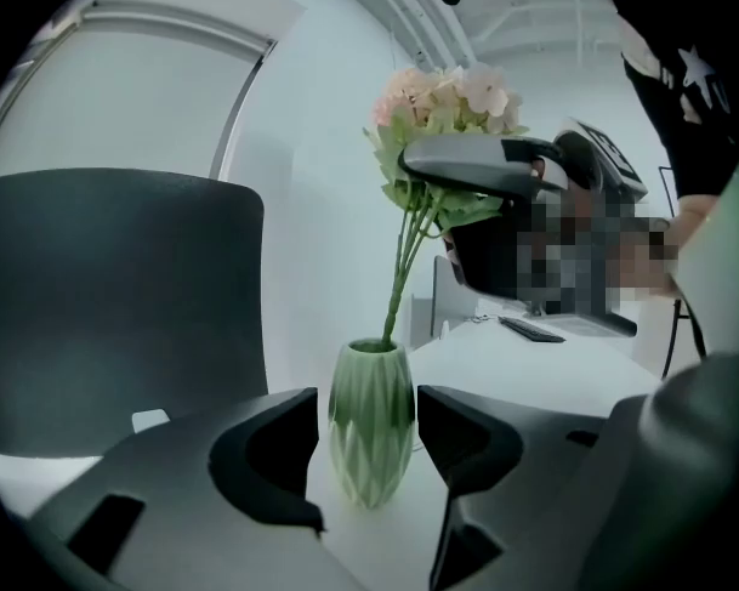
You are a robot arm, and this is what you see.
How far is pixel (489,202) from where the picture was taken? Answer: 10.3cm
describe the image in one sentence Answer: A gripper's jaws are on either side of a green vase on a white table, with a second gripper-like device held by a person near the pale pink flowers and a dark chair on the left.
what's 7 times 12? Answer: 7 times 12 is 84.
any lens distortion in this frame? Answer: Yes, it has strong fisheye distortion with dark, rounded corners.
Pixel (293,266) is how far from the camera? Answer: 27.3cm
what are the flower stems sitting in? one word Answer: Vase
distance camera the vase at (370,433) Answer: 7.3cm
